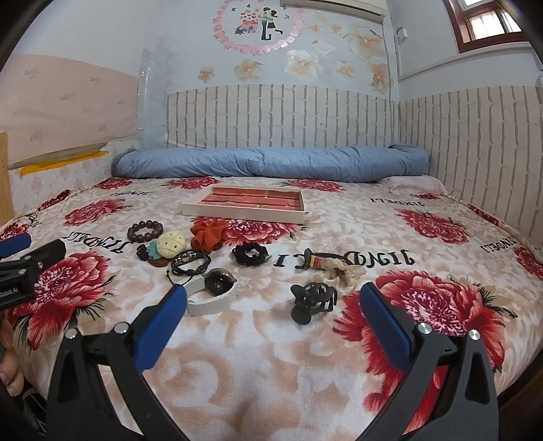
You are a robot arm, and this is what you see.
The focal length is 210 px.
**Question:** Depth estimate for the spot at <309, 70>, please.
**Answer:** Close to 1205 millimeters.

**Question:** What's the distance between the spot at <207, 151> and the spot at <245, 162>?
**Answer:** The distance is about 271 millimeters.

**Question:** How far is it from the spot at <220, 176> over to the spot at <309, 70>?
**Answer:** About 1026 millimeters, straight-line.

**Question:** Estimate the true distance between the spot at <180, 57> and the spot at <132, 68>.
**Answer:** ~393 millimeters

**Question:** So is the spot at <132, 68> further from the camera than 2000 millimeters, would you say? Reply YES or NO.
**Answer:** NO

**Question:** Tell me how far into the scene the spot at <207, 151> sits, measured from the camera.
**Answer:** 1139 millimeters from the camera.

